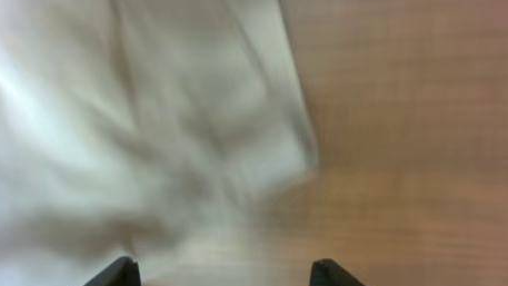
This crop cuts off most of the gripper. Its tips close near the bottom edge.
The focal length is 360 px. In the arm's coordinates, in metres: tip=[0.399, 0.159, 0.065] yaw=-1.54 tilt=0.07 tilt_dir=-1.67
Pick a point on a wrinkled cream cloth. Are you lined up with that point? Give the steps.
Wrinkled cream cloth: at (113, 136)
Going straight down, the gripper lands at: (213, 158)
Gap right in the picture ≈ -0.041 m
Gap up in the picture ≈ 0.011 m
Picture right, in the arm's axes = (cos(yaw), sin(yaw)) = (cos(-1.54), sin(-1.54)) = (0.031, -1.000)
Picture up, in the arm's axes = (-sin(yaw), cos(yaw)) = (1.000, 0.031)
Move = gap right · picture right + gap up · picture up = -0.041 · (0.031, -1.000) + 0.011 · (1.000, 0.031) = (0.010, 0.041) m
New position = tip + move = (0.399, 0.159) + (0.010, 0.041) = (0.409, 0.200) m
Length of the move = √(0.010² + 0.041²) = 0.042 m
Lined up (within 0.02 m)? 0.042 ≥ 0.02, so no
